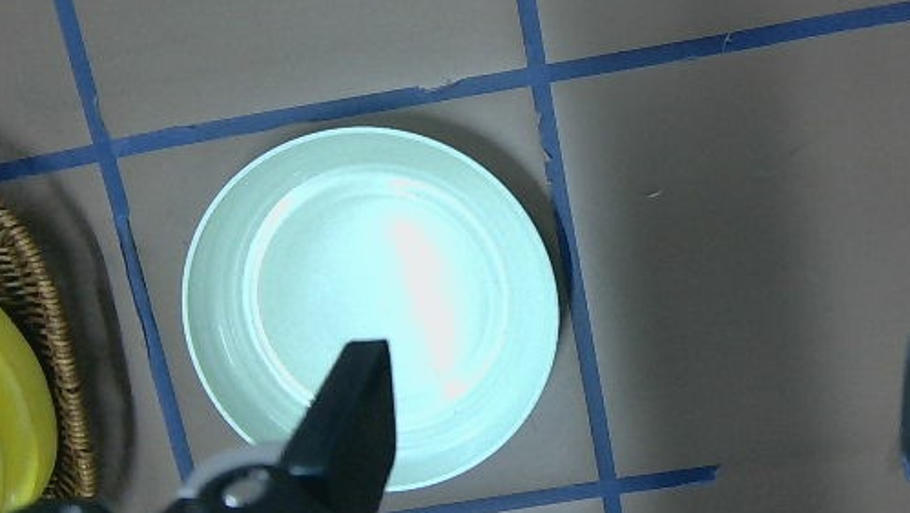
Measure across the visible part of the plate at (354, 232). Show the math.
True span ≈ 19.7 cm
Opposite edges: (194, 239), (551, 363)
Span in the image = √((551 − 194)² + (363 − 239)²) = 378 px
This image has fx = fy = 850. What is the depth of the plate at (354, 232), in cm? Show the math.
Depth = focal length × true span / span in the image = 850 × 19.7 / 378 = 44.3 cm
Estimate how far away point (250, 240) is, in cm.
45.5
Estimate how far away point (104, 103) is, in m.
0.453
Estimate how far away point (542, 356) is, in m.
0.451
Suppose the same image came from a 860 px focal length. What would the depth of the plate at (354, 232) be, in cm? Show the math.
Depth = focal length × true span / span in the image = 860 × 19.7 / 378 = 44.8 cm
